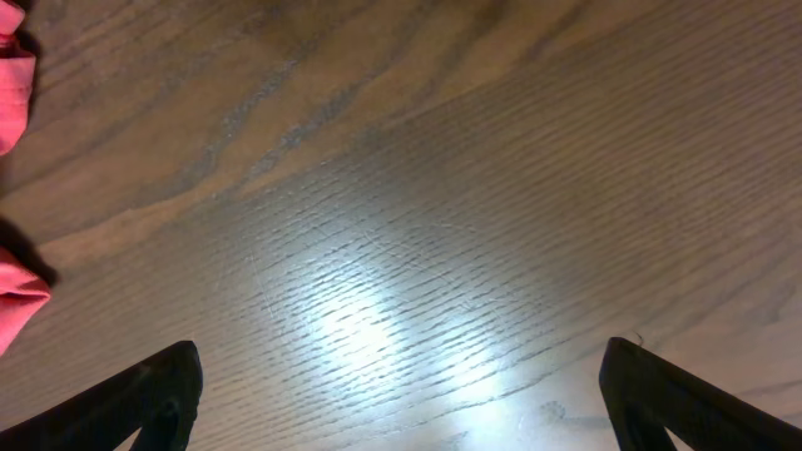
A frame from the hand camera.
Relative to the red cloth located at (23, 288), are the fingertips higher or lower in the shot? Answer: The fingertips are lower in the shot.
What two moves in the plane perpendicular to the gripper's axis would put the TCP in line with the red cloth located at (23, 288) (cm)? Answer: To center the red cloth located at (23, 288) on the tool axis, the gripper moves 19.2 cm to the left and 4.5 cm down.
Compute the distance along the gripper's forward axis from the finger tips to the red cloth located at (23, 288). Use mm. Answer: Looks like 101 mm.
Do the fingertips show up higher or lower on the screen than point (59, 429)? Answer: In the photo, the fingertips appear higher than point (59, 429).
